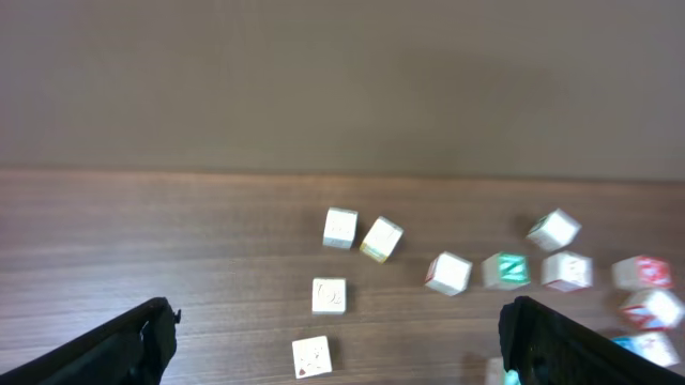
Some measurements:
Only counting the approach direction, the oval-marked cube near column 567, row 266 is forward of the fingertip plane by 21 cm.
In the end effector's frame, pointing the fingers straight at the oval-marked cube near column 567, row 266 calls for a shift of 23 cm to the right and 15 cm down.
